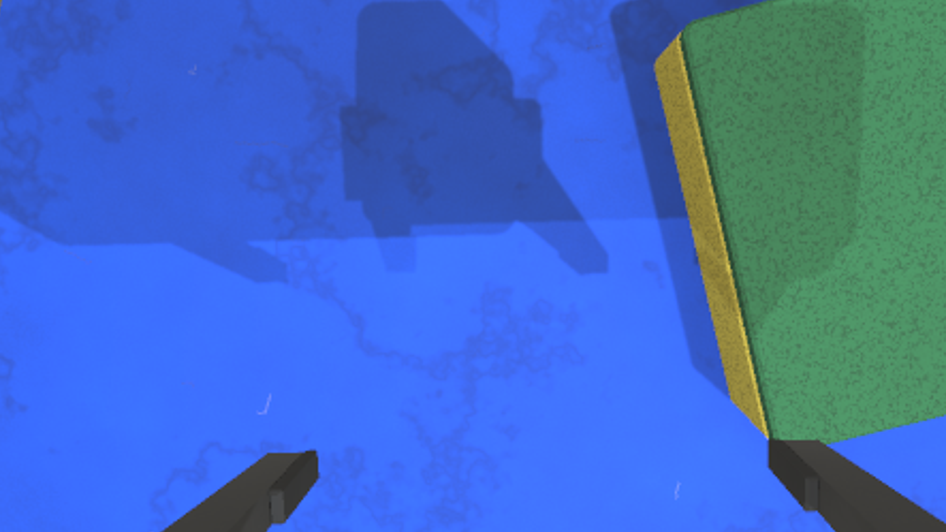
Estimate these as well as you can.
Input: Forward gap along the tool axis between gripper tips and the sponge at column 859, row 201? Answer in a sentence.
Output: It's 4.0cm.
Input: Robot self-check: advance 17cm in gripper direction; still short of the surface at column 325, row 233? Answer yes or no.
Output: No.
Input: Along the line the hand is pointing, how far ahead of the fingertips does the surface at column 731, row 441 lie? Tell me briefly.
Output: Still 7.8cm.
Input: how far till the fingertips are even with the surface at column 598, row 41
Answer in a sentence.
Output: I'd say 7.8cm.
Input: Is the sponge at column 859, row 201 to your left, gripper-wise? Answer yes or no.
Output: No.
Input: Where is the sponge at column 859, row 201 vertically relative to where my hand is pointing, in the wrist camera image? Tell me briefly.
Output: 4.7cm up relative to the gripper axis.
